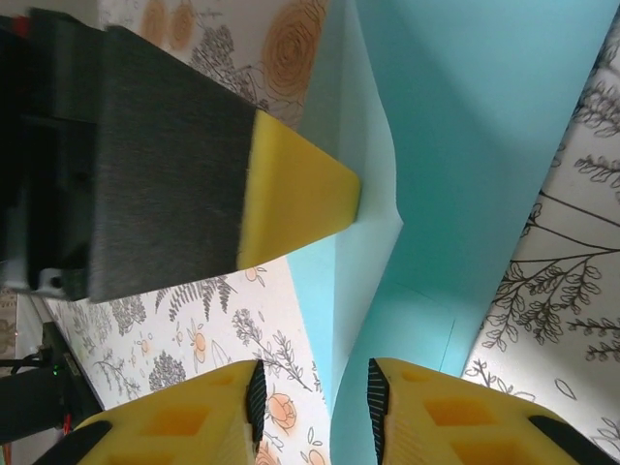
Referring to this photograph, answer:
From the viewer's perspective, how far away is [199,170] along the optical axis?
7.9cm

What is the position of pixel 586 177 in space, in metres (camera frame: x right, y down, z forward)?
(0.068, -0.014, 0.093)

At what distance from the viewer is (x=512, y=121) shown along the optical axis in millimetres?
104

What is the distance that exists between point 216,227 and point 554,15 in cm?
10.1

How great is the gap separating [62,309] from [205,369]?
31.3 centimetres

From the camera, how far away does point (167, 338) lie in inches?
9.90

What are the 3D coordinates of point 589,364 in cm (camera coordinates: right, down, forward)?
(6.9, 3.3, 9.4)

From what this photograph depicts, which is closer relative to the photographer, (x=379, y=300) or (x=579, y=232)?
(x=579, y=232)

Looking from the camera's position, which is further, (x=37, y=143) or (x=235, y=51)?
(x=235, y=51)

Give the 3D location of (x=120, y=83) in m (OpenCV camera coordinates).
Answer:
(-0.037, -0.028, 0.071)

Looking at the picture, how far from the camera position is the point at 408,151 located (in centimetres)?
12.7

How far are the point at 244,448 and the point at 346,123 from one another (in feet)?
0.370

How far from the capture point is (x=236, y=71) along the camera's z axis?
0.624ft

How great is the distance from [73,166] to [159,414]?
0.057m

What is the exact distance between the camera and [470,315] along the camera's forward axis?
11.4 cm

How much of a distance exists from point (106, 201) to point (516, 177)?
0.102m

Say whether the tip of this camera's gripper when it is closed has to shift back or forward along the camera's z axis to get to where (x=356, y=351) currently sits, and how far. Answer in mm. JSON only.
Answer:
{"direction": "forward", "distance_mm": 47}

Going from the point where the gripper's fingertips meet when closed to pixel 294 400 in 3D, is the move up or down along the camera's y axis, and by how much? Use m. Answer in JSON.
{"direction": "down", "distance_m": 0.040}

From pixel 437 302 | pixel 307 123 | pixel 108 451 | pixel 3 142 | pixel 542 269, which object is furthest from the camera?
pixel 307 123

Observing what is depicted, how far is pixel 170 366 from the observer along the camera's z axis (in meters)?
0.250

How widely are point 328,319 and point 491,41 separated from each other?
11.0 centimetres

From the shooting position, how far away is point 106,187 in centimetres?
7.2

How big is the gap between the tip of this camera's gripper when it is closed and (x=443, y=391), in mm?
32

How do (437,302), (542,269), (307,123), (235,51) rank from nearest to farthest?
1. (542,269)
2. (437,302)
3. (307,123)
4. (235,51)

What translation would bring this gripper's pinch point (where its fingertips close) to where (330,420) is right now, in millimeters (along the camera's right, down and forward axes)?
(6, 41, 60)

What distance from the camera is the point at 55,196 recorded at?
3.57 inches

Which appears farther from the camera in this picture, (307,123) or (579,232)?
(307,123)
